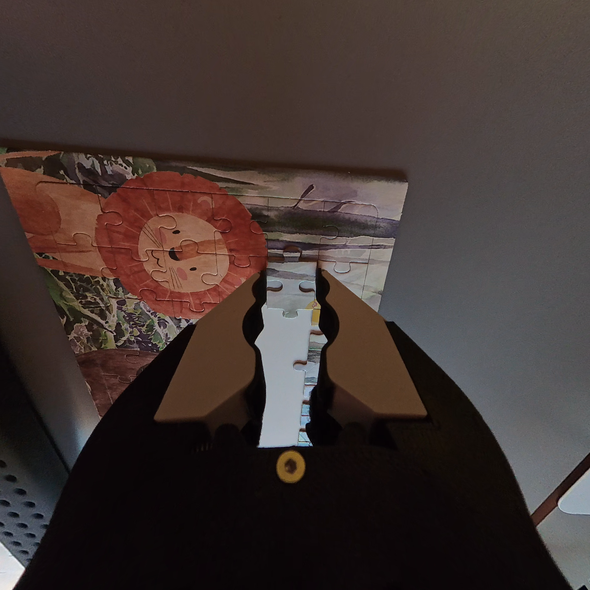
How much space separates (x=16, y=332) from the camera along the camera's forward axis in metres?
0.175

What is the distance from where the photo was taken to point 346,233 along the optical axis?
146 millimetres

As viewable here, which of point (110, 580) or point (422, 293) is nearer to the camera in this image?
point (110, 580)

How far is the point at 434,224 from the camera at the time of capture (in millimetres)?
144

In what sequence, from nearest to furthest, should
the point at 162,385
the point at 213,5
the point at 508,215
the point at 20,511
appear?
the point at 162,385, the point at 213,5, the point at 508,215, the point at 20,511

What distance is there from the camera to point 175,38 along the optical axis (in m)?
0.109

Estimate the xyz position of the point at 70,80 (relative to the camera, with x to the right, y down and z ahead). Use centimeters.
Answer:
(-10.4, -10.0, 11.5)

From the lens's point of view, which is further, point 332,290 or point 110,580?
point 332,290

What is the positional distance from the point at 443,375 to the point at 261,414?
5.9 cm

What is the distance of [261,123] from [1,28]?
0.379ft

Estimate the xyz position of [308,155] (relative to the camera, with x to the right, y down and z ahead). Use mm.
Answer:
(7, -73, 129)

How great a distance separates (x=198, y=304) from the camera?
166mm

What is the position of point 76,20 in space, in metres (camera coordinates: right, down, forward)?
(-0.094, -0.118, 0.106)

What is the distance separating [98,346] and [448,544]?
0.719ft

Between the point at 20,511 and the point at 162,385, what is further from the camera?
the point at 20,511

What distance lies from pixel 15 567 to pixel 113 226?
0.532 meters

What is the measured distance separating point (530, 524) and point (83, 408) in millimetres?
280

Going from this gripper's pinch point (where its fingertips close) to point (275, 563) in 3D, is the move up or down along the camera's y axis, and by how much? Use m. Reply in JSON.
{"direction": "down", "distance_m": 0.055}

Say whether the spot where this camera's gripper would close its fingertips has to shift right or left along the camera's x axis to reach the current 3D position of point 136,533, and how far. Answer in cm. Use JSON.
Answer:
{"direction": "left", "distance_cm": 2.5}

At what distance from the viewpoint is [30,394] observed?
201 millimetres

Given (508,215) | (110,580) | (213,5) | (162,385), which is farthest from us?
(508,215)

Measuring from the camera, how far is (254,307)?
4.08 inches

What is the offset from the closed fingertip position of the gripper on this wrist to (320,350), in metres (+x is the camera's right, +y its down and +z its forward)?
(0.021, 0.054, 0.030)

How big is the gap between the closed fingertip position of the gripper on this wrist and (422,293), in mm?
87

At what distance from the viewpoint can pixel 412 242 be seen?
14.9 centimetres

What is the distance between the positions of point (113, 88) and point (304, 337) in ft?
0.555

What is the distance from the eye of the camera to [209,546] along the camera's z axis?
0.041 m
